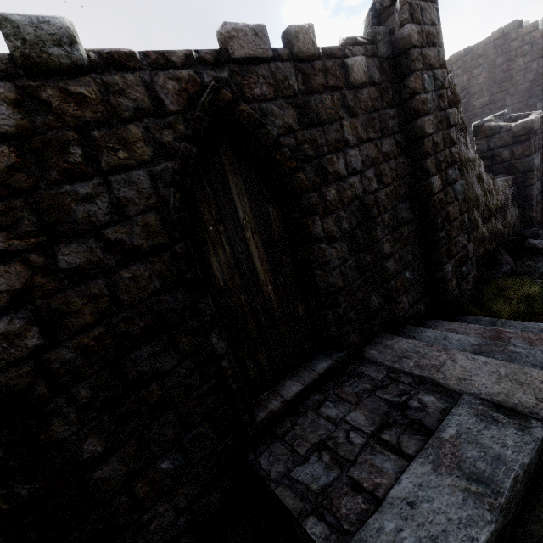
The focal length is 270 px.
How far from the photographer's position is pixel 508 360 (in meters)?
3.88

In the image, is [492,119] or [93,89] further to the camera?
[492,119]

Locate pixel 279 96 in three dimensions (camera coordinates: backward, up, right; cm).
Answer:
(-350, 226, 10)

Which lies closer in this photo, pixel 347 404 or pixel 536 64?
pixel 347 404

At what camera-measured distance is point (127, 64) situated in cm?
253

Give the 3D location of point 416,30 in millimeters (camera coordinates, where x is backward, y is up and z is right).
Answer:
(-4625, 4097, 2464)

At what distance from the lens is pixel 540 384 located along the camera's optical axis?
3.15 m

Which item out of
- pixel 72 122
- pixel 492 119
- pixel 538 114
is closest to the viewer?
pixel 72 122

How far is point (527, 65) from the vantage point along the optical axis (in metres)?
13.8

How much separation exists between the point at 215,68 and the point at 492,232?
828 centimetres

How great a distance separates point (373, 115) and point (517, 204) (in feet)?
23.3

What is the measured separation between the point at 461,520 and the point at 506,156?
997 cm

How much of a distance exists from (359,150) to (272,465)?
475 centimetres

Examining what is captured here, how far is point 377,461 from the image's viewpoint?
3.00m

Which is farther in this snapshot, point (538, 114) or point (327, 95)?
point (538, 114)

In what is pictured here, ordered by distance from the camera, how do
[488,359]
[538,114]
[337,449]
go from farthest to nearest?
[538,114]
[488,359]
[337,449]

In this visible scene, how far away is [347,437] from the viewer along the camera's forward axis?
3.39 m

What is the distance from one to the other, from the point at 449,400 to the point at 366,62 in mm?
5172

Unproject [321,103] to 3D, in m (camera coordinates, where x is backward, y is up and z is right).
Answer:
(-3.92, 2.42, 0.72)

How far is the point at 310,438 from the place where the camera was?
3.55 m

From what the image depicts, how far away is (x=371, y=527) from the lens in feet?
8.06

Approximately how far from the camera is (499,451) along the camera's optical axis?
2678 millimetres

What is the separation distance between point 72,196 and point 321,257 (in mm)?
3113
